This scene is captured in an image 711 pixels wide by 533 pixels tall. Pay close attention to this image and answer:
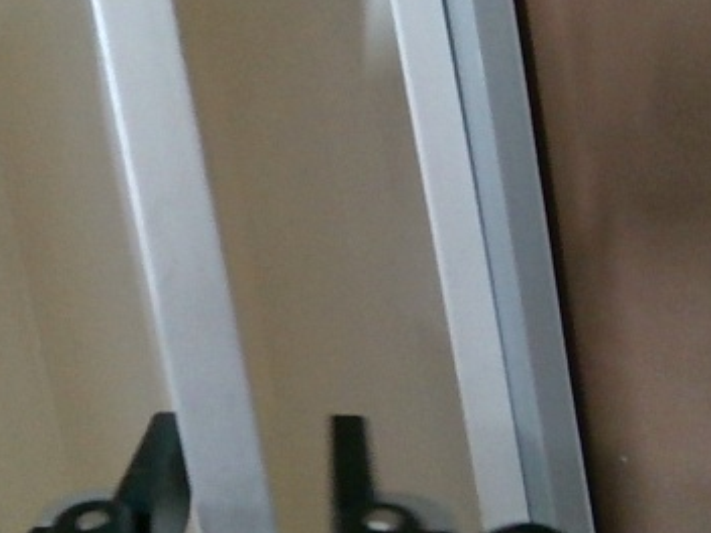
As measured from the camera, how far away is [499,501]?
7.19 inches

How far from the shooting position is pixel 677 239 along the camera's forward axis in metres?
0.151

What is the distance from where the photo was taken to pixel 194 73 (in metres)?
0.271

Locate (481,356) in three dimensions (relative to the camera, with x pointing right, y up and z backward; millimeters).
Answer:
(28, -20, -179)

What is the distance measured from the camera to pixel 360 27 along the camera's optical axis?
0.580 feet

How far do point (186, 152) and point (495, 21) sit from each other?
3.07 inches

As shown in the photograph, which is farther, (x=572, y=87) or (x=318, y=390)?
(x=318, y=390)

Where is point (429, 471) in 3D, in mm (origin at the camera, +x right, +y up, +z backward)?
(18, -50, -198)

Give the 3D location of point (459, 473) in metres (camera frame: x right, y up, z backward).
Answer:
(0.024, -0.047, -0.187)

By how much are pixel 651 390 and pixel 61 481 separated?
317mm

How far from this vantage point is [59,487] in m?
0.396

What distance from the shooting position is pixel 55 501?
0.122 meters

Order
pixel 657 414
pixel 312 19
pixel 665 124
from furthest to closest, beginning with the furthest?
pixel 312 19 > pixel 657 414 > pixel 665 124

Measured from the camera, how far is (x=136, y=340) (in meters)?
0.305

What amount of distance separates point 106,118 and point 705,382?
0.393 ft

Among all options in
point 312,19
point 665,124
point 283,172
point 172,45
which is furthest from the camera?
point 283,172

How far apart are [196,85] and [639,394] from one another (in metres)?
0.178

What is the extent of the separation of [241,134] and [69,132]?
0.082 meters

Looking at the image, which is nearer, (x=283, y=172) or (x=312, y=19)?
(x=312, y=19)

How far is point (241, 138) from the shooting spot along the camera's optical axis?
0.253 metres

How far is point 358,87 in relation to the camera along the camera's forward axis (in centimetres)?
18.5

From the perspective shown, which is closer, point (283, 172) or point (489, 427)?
point (489, 427)
